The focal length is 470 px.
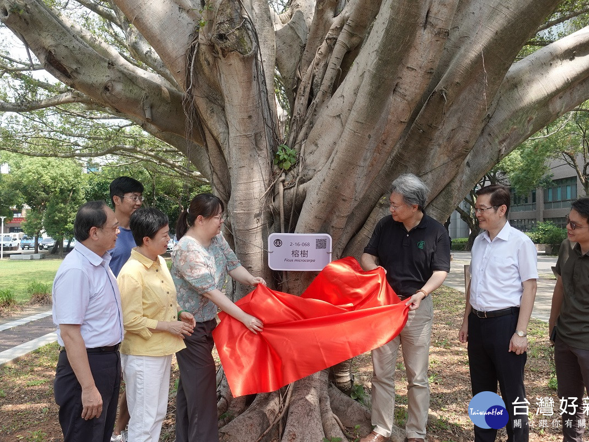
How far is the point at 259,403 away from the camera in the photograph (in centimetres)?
362

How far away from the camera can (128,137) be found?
13177 millimetres

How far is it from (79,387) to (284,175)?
7.14 feet

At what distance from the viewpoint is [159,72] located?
24.5 feet

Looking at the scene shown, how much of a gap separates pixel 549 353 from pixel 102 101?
5830 millimetres

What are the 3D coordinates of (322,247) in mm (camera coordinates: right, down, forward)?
(212, 201, 3555)

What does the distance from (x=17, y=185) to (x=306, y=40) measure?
34323mm

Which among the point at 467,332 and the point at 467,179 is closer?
the point at 467,332

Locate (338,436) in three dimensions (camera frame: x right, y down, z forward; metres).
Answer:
(0.31, 1.55, 3.40)

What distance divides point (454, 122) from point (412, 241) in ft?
3.48

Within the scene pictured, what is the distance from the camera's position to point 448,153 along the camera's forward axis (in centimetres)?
370

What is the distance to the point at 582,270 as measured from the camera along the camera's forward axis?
2958 millimetres

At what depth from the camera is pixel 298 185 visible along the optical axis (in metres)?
3.82

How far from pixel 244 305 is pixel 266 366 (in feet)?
1.41

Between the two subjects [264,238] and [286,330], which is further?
[264,238]

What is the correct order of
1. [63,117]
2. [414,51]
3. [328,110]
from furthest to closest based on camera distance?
[63,117], [328,110], [414,51]

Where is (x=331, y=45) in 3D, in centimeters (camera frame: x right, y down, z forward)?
(35, -167, 449)

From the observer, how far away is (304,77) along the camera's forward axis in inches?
180

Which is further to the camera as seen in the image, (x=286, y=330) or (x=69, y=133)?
(x=69, y=133)

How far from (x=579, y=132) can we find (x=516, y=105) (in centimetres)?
2042

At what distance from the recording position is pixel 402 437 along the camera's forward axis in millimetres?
3439

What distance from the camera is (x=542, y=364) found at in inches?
219

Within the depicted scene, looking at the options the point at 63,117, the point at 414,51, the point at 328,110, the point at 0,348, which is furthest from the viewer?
the point at 63,117
